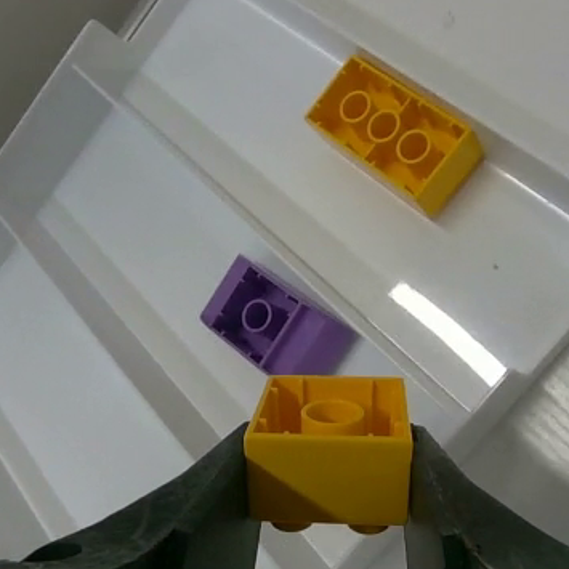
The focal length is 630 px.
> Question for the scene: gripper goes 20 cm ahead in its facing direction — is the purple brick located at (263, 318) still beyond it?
no
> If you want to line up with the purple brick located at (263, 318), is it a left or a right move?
Going by the photo, left.
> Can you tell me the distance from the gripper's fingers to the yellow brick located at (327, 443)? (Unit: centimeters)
That's about 3.1 cm.
